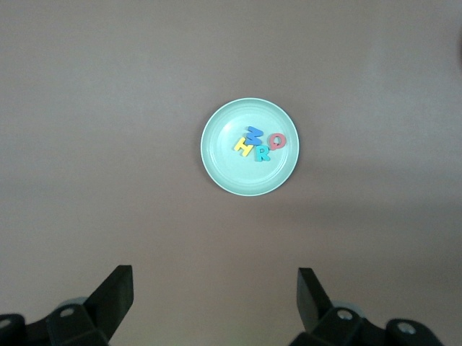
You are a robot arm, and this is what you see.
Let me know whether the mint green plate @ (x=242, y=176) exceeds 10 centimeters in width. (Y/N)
Y.
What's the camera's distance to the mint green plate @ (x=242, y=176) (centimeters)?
The depth is 60.0 centimeters.
